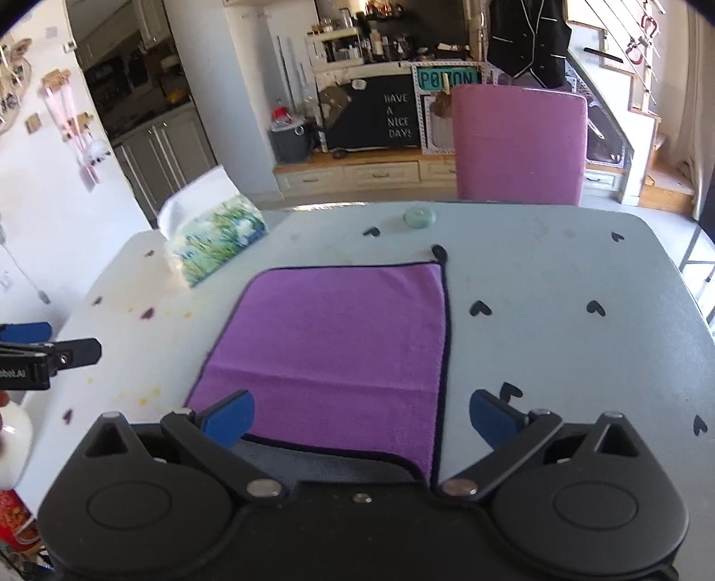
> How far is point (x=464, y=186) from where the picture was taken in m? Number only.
1.66
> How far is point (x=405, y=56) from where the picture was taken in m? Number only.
1.48
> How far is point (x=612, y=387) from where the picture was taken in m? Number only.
0.27
